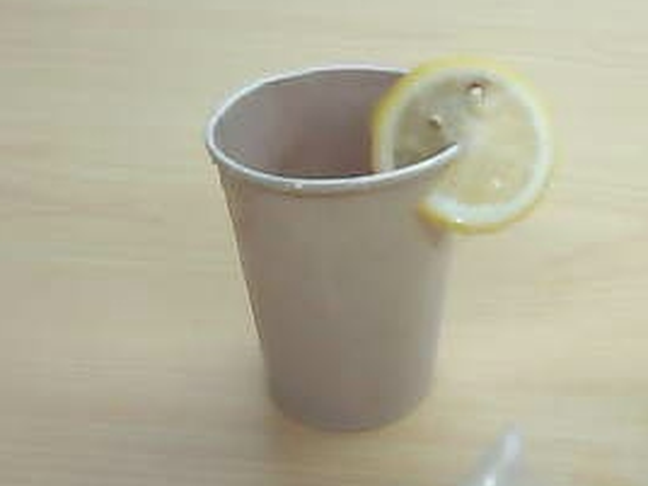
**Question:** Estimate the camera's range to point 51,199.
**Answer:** 476 millimeters.

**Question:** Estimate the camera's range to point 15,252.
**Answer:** 443 millimeters.

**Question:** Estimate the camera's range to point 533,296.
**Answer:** 395 millimeters.

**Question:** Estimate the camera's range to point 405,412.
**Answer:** 347 millimeters.

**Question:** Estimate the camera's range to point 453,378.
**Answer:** 362 millimeters.

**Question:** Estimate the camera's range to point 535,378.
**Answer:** 358 millimeters.

